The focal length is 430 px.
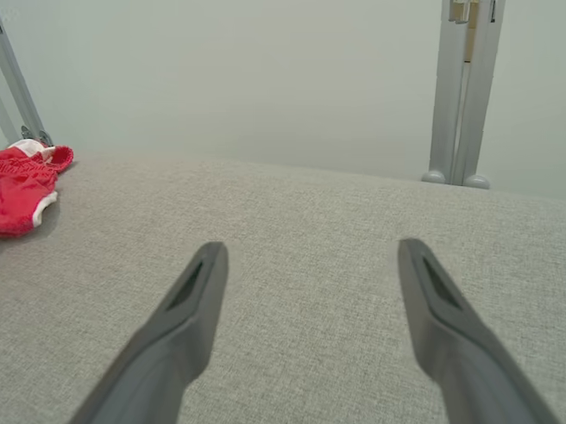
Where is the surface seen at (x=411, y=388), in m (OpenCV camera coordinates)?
(0.065, 0.089, 0.210)

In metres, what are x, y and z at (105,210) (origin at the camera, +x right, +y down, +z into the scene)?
(-0.166, -0.001, 0.404)

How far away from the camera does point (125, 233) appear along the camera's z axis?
0.365 metres

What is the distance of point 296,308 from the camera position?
26.5 cm

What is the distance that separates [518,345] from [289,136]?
2.010ft

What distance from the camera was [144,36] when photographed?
821 mm

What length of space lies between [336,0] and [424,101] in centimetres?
20.1

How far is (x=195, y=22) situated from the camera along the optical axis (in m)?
0.757

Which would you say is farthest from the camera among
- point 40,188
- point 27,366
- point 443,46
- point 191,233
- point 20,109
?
point 20,109

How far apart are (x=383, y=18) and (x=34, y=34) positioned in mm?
776

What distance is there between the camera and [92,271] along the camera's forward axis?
32.2 centimetres

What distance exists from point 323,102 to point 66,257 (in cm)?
50.2

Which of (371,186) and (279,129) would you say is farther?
(279,129)

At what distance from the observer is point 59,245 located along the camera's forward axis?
0.361m

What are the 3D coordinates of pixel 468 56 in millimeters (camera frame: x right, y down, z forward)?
(262, -221, 596)

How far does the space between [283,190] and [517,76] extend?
0.398 m

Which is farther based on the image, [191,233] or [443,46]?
[443,46]

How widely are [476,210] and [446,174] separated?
36.7 centimetres

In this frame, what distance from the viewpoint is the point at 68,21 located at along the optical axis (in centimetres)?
88.3

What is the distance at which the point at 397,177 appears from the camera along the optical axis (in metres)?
0.731

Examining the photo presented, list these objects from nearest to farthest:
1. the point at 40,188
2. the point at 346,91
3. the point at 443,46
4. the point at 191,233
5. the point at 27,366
the point at 27,366
the point at 191,233
the point at 40,188
the point at 443,46
the point at 346,91

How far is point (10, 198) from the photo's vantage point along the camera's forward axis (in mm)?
377

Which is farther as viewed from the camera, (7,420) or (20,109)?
(20,109)
